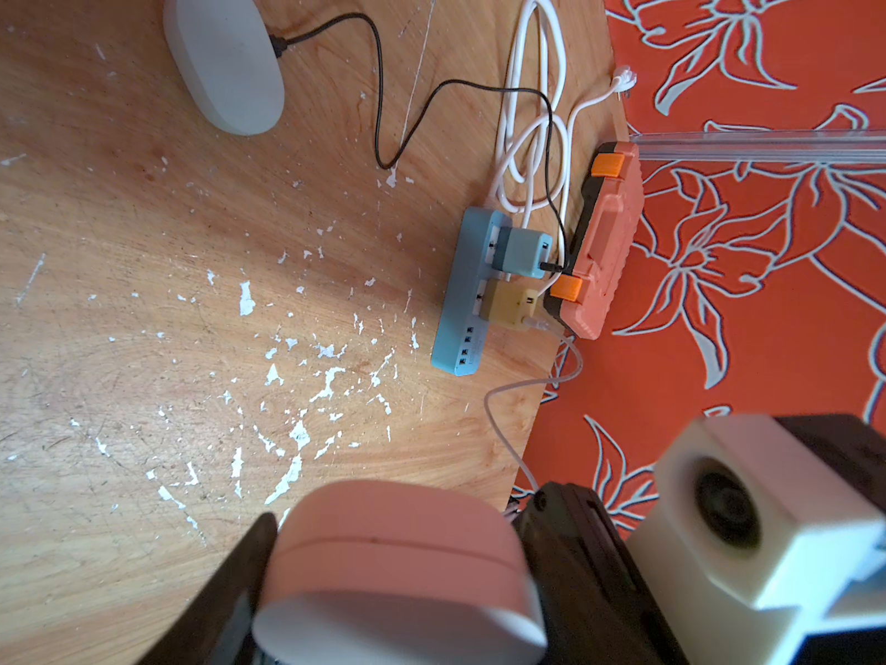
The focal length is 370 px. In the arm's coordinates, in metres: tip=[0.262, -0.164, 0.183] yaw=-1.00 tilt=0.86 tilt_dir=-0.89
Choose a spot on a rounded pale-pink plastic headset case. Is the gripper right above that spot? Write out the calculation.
Rounded pale-pink plastic headset case: pixel (395, 569)
Where the gripper would land: (161, 342)
Error right in the picture: about -0.018 m (as if seen from straight overhead; perspective puts the point's pixel right of the landing spot)
Error up in the picture: about 0.020 m (as if seen from straight overhead; perspective puts the point's pixel below the landing spot)
Picture right, in the arm's axes = (cos(yaw), sin(yaw)) = (cos(-1.00), sin(-1.00)) = (0.540, -0.841)
Picture up, in the arm's axes = (-sin(yaw), cos(yaw)) = (0.841, 0.540)
Move = error right * picture right + error up * picture up = -0.018 * (0.540, -0.841) + 0.020 * (0.841, 0.540) = (0.007, 0.026) m
New position = tip + move = (0.262, -0.164) + (0.007, 0.026) = (0.269, -0.138) m
Distance to move = sqrt(0.007^2 + 0.026^2) = 0.027 m
Lined up (within 0.02 m)? 0.027 >= 0.02, so no
